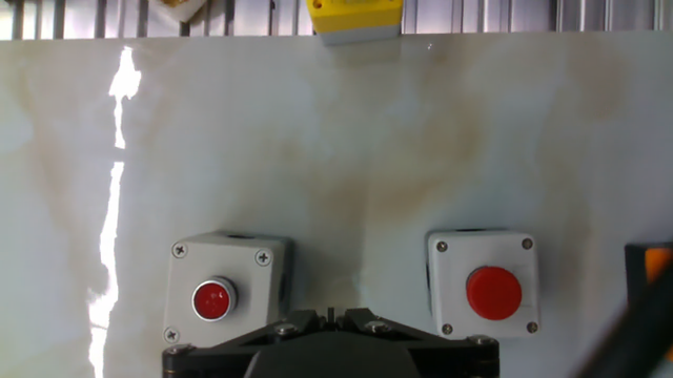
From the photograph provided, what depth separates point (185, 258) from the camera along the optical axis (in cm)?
33.6

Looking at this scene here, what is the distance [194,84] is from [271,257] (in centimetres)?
18.7

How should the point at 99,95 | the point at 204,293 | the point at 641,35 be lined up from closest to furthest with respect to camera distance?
the point at 204,293 < the point at 641,35 < the point at 99,95

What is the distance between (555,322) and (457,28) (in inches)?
10.23

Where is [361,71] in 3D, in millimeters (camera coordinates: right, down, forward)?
(19, -98, 413)

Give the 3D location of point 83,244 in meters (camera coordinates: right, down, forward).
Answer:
(-0.231, 0.054, 0.430)

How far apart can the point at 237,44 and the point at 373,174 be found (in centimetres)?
16.8

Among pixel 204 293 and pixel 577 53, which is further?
pixel 577 53

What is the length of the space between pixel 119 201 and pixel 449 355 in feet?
1.26

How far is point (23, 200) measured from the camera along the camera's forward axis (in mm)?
436

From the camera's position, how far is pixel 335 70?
0.41 metres

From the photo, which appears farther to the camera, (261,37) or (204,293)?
(261,37)

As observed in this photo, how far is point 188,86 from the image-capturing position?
0.42 metres

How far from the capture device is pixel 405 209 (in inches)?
16.01

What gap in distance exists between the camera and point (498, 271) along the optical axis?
1.012 feet

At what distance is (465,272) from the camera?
334 mm

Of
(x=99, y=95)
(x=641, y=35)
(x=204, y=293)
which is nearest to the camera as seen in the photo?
(x=204, y=293)

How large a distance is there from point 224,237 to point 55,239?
0.18 meters

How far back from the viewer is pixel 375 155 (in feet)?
1.34

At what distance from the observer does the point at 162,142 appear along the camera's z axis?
42.6cm

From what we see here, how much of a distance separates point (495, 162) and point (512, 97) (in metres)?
0.06

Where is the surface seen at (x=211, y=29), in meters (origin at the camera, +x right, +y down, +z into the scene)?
(-0.114, -0.139, 0.427)
